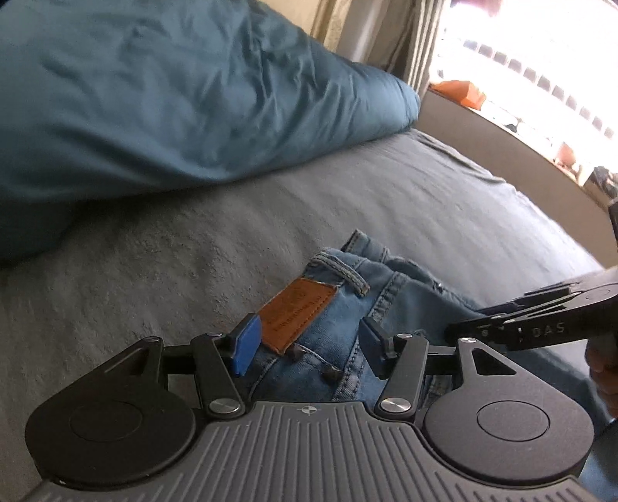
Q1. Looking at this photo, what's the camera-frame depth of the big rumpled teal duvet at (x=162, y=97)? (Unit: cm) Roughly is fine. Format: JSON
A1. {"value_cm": 20}

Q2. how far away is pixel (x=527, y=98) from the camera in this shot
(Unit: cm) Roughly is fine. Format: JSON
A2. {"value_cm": 133}

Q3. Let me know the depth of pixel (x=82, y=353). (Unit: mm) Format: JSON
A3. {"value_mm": 148}

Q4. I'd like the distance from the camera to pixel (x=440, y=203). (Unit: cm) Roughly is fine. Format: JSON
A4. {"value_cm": 45}

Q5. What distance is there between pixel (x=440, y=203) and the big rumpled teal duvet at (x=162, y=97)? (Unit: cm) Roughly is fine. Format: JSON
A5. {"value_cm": 43}

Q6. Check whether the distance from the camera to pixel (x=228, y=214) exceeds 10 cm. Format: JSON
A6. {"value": true}

